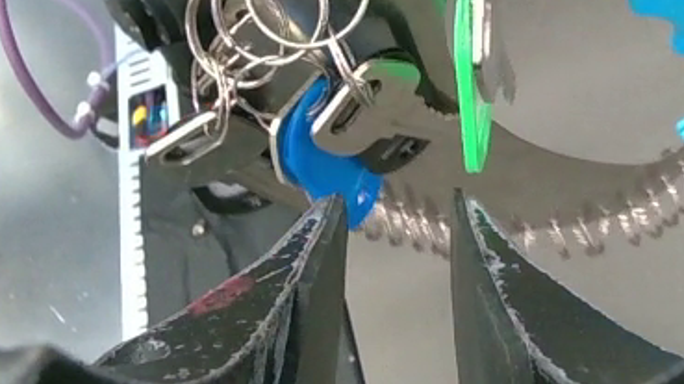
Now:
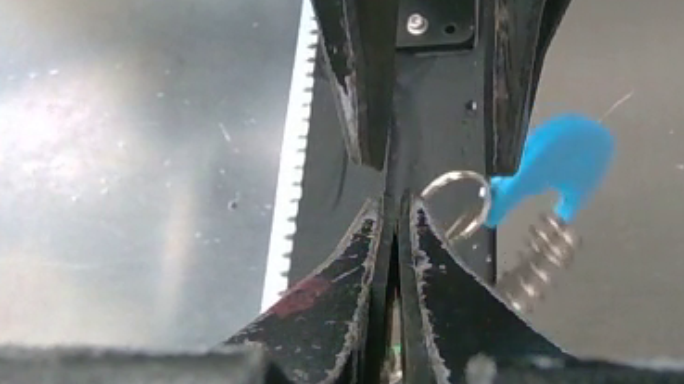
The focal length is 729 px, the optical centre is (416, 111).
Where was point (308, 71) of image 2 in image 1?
[136, 229]
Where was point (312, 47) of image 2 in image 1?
[136, 206]
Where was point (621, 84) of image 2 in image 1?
hidden
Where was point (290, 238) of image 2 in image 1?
out of view
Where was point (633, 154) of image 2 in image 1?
hidden
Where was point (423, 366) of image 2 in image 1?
on the gripper
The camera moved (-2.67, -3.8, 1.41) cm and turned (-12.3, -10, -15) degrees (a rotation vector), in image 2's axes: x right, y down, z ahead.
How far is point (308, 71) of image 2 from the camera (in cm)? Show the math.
Same point in image 1: (136, 229)
Lens distortion: small
Without the rotation = (136, 229) rotated by (12.3, 10, 15) degrees = (274, 15)
Disparity in y = 15 - 71 = -56 px
Pixels from centre = 15 - 111 = -96 px
Depth = (focal length · move down - pixels from centre · move ahead) / disparity = (729 · (-3.8) - (-96) · 1.41) / (-56) = (-2770.2 - (-135.36)) / (-56) = -2634.84 / (-56) = 47.1 cm
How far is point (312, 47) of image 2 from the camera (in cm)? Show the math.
Same point in image 1: (136, 206)
Lens distortion: small
Without the rotation = (136, 206) rotated by (12.3, 10, 15) degrees = (278, -7)
Disparity in y = -7 - 47 = -54 px
Pixels from centre = -7 - 111 = -118 px
Depth = (focal length · move down - pixels from centre · move ahead) / disparity = (729 · (-3.8) - (-118) · 1.41) / (-54) = (-2770.2 - (-166.38)) / (-54) = -2603.82 / (-54) = 48.2 cm
